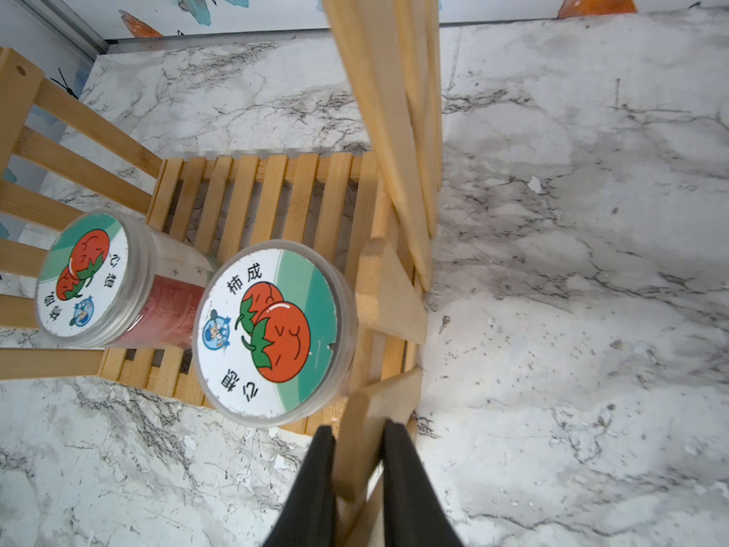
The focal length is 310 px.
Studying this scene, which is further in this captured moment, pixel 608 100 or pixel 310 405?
pixel 608 100

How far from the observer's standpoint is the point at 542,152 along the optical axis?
0.789 ft

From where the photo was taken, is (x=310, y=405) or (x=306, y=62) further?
(x=306, y=62)

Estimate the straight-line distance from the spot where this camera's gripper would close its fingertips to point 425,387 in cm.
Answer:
13.5

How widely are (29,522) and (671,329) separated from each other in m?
0.547

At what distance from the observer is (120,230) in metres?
0.171

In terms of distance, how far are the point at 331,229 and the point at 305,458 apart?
0.186 meters

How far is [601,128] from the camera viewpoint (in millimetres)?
234

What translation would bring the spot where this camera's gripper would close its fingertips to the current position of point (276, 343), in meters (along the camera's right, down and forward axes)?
(-0.037, -0.020, 0.044)

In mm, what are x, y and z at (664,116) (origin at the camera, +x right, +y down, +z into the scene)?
(213, -104, 226)

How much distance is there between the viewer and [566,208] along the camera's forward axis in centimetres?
22.7

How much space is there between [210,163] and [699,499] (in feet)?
1.364

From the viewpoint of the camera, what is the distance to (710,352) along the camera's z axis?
191mm

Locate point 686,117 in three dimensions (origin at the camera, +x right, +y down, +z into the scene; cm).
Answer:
(22.4, -10.1, 22.2)

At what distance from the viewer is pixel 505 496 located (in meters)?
0.196

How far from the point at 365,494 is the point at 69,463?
14.81 inches

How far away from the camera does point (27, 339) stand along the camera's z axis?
0.332m

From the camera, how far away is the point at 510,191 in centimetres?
23.9

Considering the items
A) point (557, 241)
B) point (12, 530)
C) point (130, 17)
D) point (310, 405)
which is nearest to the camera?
point (310, 405)

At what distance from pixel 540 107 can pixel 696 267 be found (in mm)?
146

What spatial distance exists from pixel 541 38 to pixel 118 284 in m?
0.357

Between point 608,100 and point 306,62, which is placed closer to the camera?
point 608,100

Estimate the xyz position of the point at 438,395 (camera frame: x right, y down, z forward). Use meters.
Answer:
(0.051, 0.080, 0.217)

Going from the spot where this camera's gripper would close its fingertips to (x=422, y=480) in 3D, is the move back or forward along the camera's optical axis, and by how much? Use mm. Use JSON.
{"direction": "back", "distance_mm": 32}

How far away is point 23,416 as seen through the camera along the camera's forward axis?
1.010 ft

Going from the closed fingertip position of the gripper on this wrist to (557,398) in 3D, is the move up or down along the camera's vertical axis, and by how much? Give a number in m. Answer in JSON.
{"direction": "down", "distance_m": 0.024}

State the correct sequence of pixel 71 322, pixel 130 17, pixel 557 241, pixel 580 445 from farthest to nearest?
pixel 130 17
pixel 557 241
pixel 580 445
pixel 71 322
